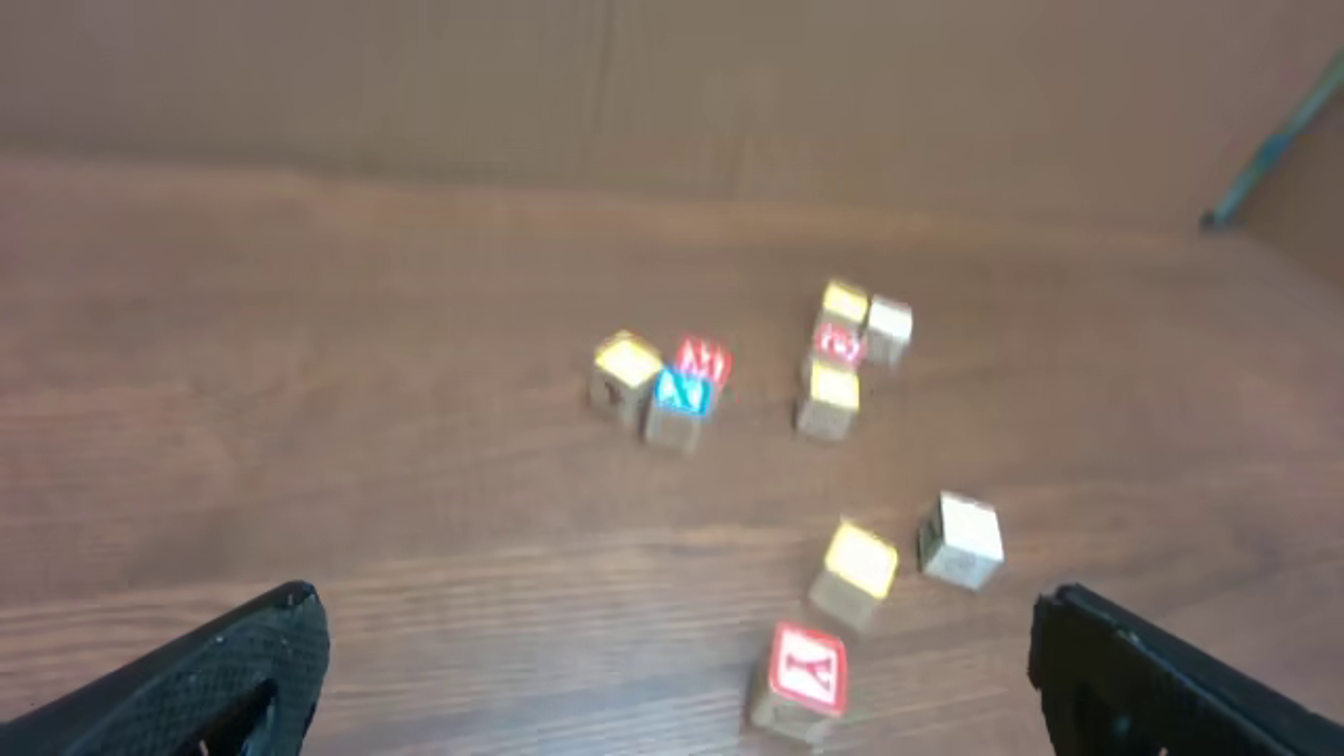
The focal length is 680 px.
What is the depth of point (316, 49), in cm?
50.2
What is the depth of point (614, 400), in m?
0.40
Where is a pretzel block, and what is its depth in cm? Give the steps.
Location: (851, 586)
Edges: (834, 619), (875, 536)
Size in the image = sqrt((875 - 834)**2 + (619 - 536)**2) = 93 px
Physical size ~ 4.4 cm
Distance = focal length * physical size / size in the image = 680 * 4.4 / 93 = 32.2 cm
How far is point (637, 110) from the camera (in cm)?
59.0
